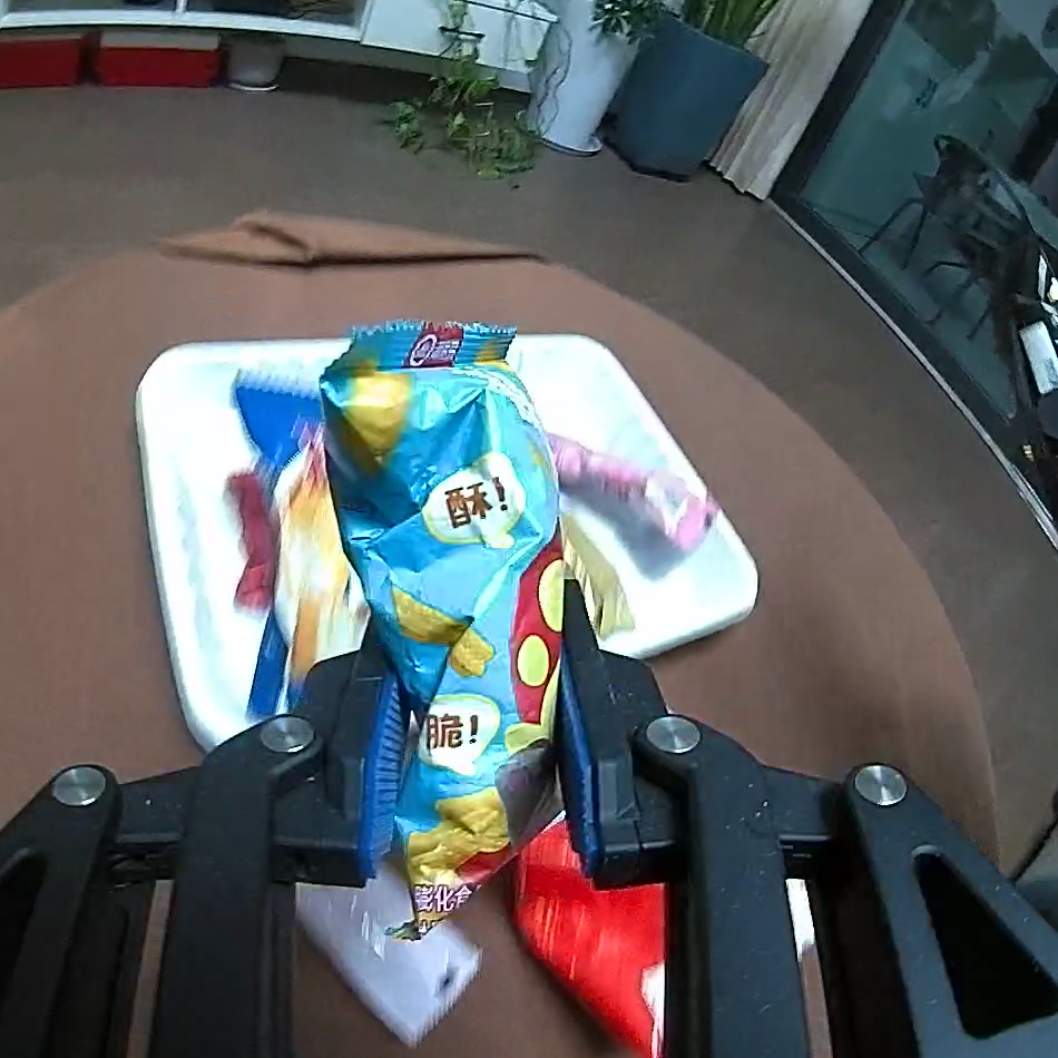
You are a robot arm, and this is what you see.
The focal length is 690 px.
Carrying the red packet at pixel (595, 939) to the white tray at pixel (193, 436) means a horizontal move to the left in the frame.
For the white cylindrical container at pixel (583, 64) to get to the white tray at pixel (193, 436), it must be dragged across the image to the left.
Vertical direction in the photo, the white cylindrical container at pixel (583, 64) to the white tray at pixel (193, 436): down.
